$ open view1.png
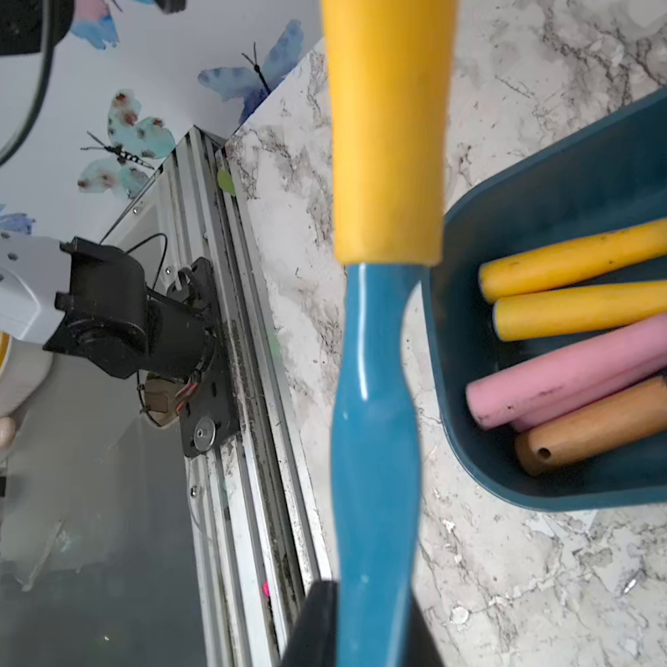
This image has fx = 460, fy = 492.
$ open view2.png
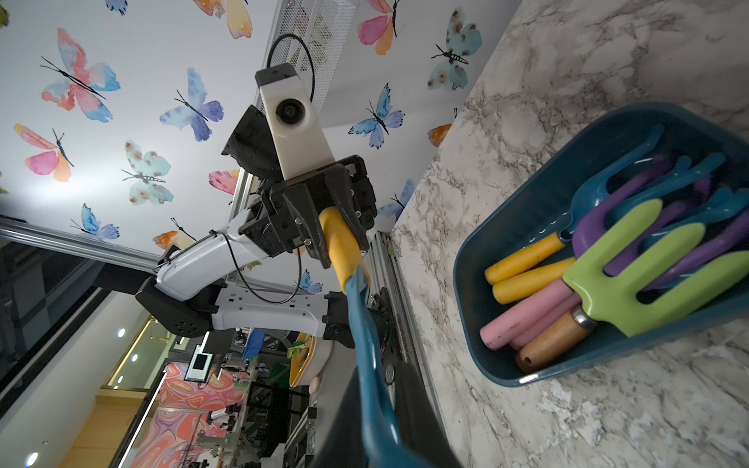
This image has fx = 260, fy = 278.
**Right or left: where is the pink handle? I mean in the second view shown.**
right

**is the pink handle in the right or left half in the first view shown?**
right

